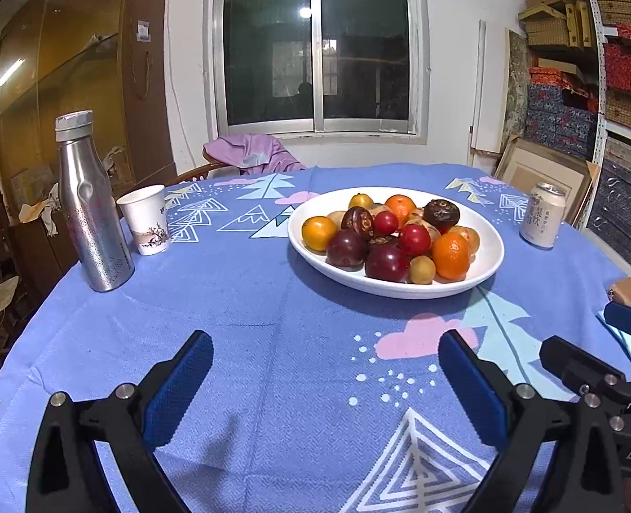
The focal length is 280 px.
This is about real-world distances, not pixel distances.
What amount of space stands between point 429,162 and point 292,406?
1545 millimetres

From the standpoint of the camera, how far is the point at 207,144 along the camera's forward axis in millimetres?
1082

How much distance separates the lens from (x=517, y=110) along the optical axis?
1.16 metres

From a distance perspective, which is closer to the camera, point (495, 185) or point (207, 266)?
point (207, 266)

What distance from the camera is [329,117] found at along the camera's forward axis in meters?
1.40

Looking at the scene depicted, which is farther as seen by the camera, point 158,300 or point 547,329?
point 158,300

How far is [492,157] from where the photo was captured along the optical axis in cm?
134.8

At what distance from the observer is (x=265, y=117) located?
141.0cm

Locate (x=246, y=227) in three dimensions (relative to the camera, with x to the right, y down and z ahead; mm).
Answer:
(-102, -43, 398)

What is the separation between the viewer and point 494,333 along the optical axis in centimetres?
20.3

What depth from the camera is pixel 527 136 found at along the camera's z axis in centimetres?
118.0

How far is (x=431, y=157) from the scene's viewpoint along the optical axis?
1.40 meters

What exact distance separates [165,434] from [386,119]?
1638mm

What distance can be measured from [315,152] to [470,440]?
142.9 cm

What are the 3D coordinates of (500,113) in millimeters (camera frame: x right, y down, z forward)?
(1078, -845, 1191)

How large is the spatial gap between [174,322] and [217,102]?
57.82 inches

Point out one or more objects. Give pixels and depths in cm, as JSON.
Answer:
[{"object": "fruit plate", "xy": [491, 247], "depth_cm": 27.7}]

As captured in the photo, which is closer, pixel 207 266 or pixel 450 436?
pixel 450 436
